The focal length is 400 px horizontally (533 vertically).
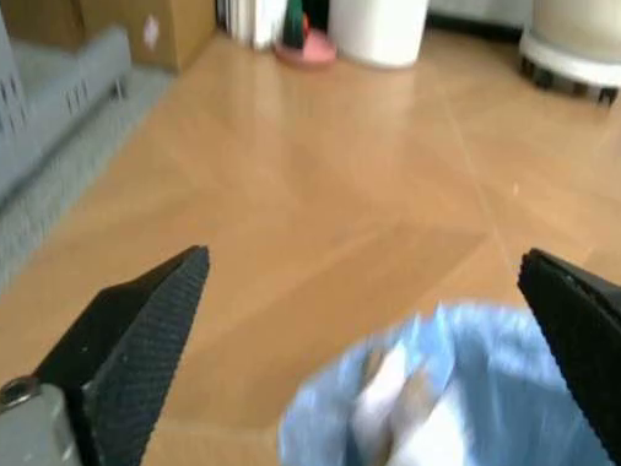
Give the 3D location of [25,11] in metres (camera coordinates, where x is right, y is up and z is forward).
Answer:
(-0.764, 0.444, 1.114)

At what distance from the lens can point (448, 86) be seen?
134.6cm

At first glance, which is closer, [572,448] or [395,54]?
[572,448]

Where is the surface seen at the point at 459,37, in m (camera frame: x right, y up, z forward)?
(0.671, 0.659, 1.771)

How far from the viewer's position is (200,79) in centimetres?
117.5

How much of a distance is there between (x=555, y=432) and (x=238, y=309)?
0.443m

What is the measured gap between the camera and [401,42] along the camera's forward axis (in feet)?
4.492

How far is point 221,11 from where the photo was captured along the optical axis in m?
1.432

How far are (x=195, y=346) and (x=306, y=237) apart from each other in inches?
10.28

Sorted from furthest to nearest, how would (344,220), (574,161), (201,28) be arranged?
(201,28) → (574,161) → (344,220)

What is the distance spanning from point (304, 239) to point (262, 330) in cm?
18.6

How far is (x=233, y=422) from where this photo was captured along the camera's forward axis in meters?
0.484

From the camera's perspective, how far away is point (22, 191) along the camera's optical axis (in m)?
0.733

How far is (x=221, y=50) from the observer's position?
4.406 ft

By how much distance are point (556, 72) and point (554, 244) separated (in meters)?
0.816

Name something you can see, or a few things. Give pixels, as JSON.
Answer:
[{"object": "blue bag", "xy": [481, 416]}]

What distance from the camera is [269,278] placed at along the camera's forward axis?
0.655 meters

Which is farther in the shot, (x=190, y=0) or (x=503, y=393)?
(x=190, y=0)
